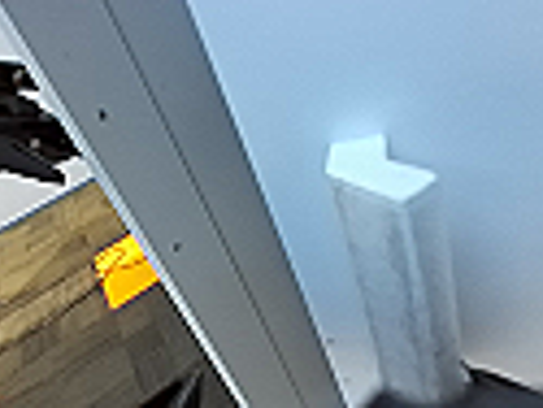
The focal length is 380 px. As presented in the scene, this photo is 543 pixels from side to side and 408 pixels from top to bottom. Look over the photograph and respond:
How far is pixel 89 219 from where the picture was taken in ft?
9.047

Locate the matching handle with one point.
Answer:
(397, 271)

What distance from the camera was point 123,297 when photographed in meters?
1.874

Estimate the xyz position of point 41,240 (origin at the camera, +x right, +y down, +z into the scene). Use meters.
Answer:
(-1.677, 0.269, 2.712)

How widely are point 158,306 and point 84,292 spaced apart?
55.0cm

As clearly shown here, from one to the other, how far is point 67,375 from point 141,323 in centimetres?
34.8

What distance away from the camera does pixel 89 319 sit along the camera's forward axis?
180.8 centimetres

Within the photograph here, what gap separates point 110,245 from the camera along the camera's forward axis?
2347 mm

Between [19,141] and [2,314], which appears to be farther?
[2,314]

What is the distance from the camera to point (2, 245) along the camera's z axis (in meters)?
2.840

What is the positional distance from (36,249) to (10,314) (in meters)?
0.667

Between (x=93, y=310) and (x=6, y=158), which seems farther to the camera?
(x=93, y=310)

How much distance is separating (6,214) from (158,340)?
1.135 meters

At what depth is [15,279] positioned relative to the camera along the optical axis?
2.345 meters

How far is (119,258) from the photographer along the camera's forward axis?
2.180 metres

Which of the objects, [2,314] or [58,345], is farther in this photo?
[2,314]

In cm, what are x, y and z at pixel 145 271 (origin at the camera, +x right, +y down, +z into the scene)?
(-66.7, 35.7, 198.7)

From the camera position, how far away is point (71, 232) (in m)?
2.663
